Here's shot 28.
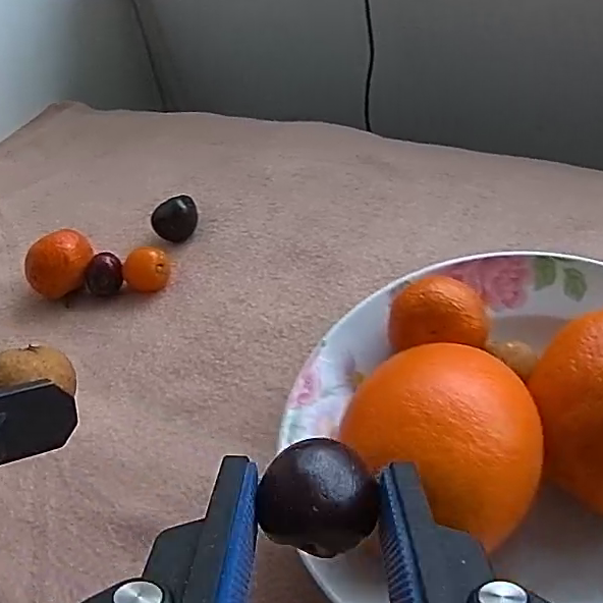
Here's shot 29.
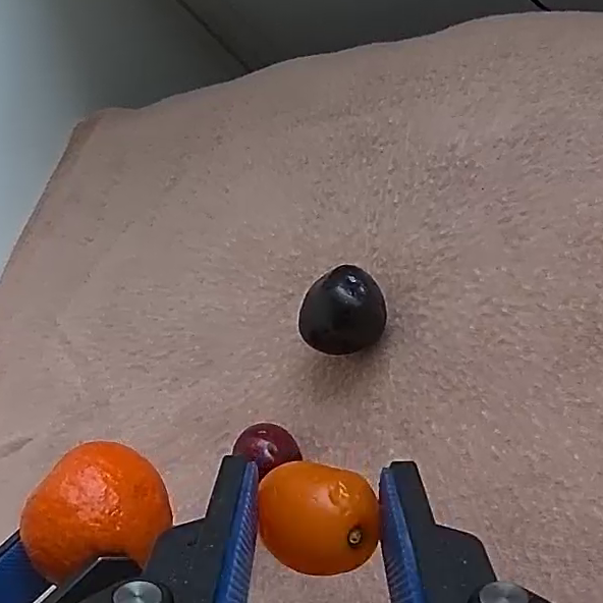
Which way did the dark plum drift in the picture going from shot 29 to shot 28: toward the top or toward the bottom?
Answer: toward the bottom
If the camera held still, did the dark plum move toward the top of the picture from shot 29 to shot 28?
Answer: no
